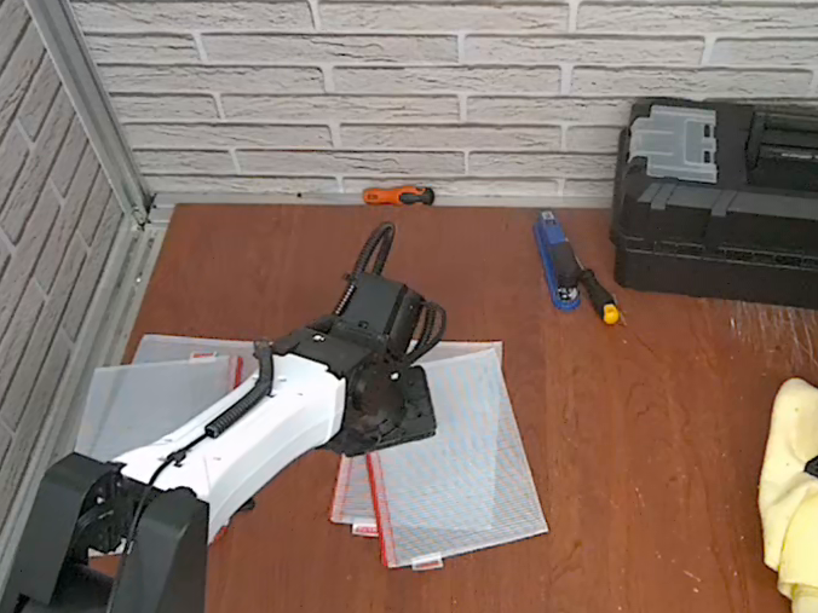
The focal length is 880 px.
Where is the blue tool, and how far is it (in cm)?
(564, 277), 109.1 cm
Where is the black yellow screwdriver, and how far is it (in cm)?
(608, 311), 108.5 cm
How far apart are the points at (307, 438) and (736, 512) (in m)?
0.525
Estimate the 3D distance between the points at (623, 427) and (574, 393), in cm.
7.2
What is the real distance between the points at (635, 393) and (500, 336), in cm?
18.2
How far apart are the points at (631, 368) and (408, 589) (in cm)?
36.8
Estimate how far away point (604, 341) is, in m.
1.084
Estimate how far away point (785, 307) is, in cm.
112.2
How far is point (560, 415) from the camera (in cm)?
101.9
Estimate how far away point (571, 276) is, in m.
1.090
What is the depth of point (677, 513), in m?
0.945
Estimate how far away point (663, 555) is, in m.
0.913
